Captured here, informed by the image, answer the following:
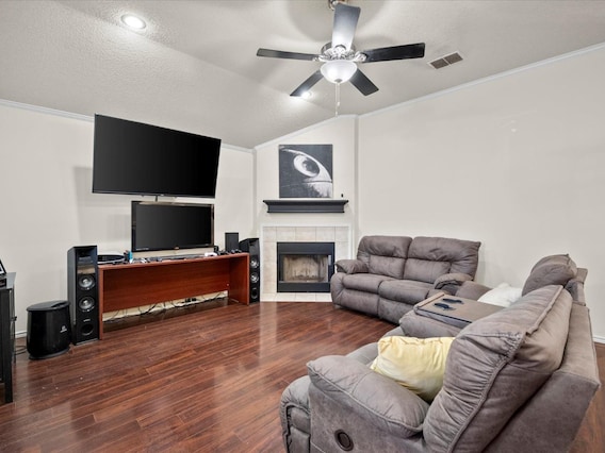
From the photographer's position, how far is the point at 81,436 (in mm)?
1738

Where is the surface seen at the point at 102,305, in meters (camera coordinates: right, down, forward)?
(-2.15, 0.86, 3.21)

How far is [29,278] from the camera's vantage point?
3.15m

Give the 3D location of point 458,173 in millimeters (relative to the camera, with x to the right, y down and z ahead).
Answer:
(2054, -692, 3839)

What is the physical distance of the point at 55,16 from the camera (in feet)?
7.49

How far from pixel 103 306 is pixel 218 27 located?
328 centimetres

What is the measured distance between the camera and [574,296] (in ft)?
5.52

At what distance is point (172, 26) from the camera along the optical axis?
8.16ft

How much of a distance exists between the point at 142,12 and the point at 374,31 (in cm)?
193

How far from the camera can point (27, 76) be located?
9.09ft

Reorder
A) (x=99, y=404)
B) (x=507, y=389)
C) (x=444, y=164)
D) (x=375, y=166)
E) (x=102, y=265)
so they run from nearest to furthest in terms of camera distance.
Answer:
(x=507, y=389) < (x=99, y=404) < (x=102, y=265) < (x=444, y=164) < (x=375, y=166)

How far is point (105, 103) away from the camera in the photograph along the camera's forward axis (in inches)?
131

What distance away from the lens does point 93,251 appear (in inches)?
119

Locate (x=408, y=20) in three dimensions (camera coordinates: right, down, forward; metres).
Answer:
(0.91, -1.76, 2.50)

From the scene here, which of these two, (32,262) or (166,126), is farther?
(166,126)

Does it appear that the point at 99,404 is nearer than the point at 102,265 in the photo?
Yes

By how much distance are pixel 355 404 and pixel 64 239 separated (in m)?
3.71

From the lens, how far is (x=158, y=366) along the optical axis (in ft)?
8.31

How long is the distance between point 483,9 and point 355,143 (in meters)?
2.54

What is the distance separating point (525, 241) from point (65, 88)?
5.20 m

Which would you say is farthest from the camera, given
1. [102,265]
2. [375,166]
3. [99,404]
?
[375,166]

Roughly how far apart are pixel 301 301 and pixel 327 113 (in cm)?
293
